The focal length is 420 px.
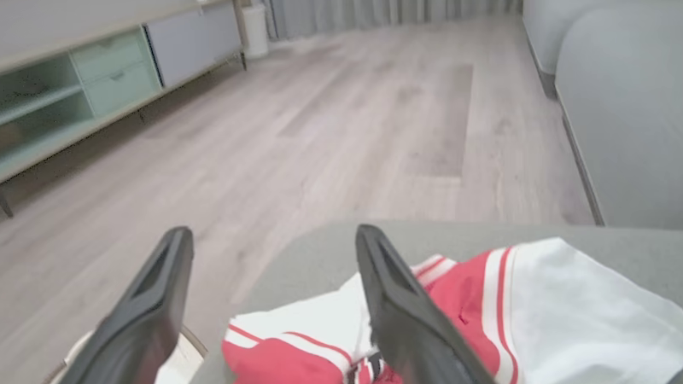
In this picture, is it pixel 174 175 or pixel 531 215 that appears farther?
pixel 174 175

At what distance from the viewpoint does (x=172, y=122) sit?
2.065m

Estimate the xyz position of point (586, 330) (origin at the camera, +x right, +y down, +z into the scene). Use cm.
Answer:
(15.4, 8.9, 28.6)

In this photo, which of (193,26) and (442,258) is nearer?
(442,258)

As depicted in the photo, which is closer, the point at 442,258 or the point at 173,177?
the point at 442,258

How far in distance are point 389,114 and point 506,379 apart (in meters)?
1.591

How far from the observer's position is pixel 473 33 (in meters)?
2.879

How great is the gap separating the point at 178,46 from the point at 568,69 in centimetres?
178.8

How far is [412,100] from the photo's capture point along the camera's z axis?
6.221 feet

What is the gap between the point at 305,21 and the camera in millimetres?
3691

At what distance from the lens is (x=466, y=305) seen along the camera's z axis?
0.298 metres

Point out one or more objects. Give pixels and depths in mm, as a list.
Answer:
- garment (494, 324): 290 mm
- low TV cabinet (67, 94): 1570 mm

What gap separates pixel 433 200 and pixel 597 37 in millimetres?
564

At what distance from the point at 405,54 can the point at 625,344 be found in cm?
252.6

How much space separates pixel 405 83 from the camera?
2131 millimetres

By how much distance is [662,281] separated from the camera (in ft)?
1.102

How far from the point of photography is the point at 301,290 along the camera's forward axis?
0.372 meters

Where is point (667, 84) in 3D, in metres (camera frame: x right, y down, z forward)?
(0.534, -0.177, 0.767)
